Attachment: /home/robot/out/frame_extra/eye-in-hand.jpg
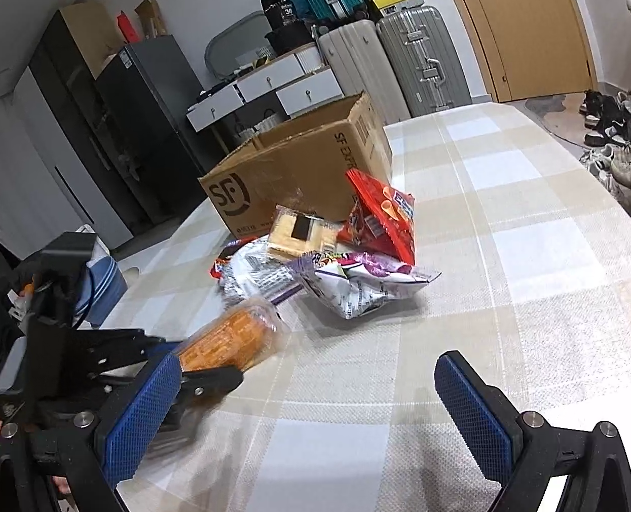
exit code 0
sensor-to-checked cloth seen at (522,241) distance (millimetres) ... 204
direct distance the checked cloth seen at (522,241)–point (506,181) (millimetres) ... 97
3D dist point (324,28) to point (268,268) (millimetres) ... 1730
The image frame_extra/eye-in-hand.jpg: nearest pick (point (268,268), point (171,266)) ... point (268,268)
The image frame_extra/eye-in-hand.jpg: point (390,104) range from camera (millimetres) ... 1597
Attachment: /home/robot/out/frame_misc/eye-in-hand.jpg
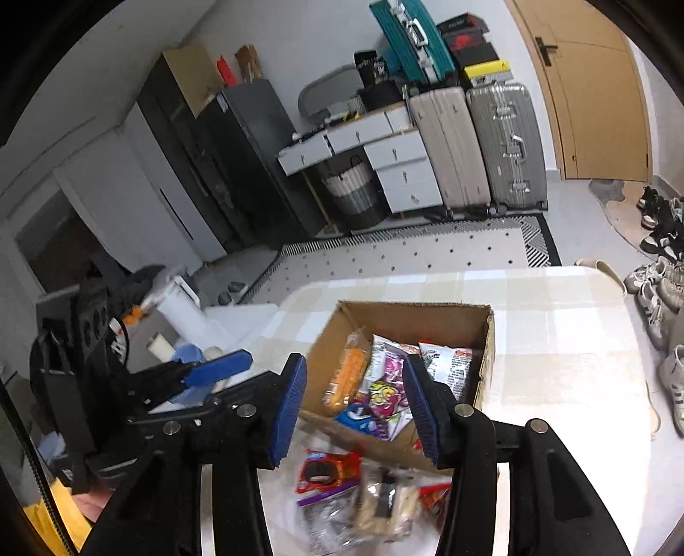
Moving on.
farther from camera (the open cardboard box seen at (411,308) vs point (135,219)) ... point (135,219)
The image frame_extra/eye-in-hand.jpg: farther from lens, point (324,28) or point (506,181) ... point (324,28)
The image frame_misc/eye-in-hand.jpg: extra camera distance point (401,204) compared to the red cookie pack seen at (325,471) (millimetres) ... 1460
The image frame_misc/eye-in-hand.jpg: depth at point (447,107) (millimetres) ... 1102
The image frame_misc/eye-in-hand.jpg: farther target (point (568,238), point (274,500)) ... point (568,238)
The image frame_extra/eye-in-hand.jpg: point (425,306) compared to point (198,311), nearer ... point (425,306)
